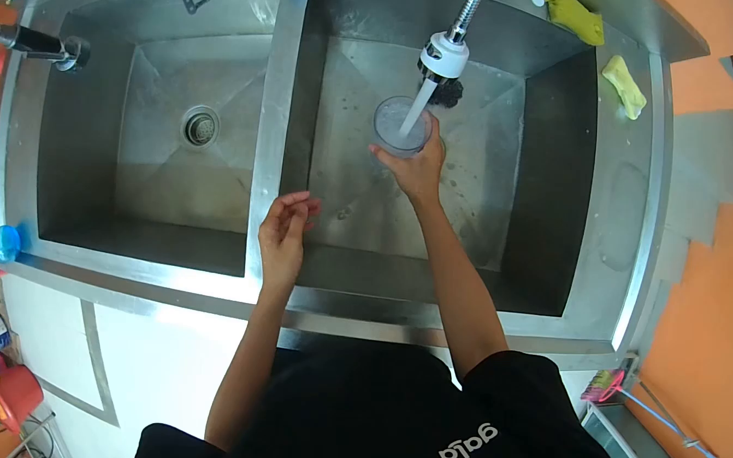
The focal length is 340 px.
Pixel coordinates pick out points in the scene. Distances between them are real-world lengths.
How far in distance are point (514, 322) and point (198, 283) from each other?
536mm

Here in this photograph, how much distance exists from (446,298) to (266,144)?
32.1cm

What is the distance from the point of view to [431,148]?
456mm

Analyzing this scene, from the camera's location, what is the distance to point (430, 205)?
0.469 m

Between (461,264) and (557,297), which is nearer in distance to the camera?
(461,264)

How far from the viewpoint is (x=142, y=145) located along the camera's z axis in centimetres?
71.6

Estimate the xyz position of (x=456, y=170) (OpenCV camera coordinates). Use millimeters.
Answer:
(214, -140, 768)

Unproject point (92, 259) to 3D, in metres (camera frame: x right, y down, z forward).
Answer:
(-0.494, 0.047, 0.456)

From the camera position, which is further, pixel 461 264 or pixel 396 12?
pixel 396 12

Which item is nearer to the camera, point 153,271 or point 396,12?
point 153,271

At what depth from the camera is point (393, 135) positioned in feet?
1.533

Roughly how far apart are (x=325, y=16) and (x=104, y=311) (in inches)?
69.79

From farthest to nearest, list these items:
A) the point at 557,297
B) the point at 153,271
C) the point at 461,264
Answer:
the point at 557,297
the point at 153,271
the point at 461,264

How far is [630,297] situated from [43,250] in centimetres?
119.8

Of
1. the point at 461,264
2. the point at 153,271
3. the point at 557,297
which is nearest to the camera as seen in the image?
the point at 461,264

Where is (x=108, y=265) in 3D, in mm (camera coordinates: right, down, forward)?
(-449, 58, 455)

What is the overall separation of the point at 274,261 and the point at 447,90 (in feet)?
1.879

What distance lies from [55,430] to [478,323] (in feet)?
8.790

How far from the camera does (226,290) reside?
0.472m

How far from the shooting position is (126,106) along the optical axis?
2.261ft

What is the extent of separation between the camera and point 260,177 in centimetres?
45.2

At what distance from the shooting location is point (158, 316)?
172.2cm

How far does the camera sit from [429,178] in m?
0.463
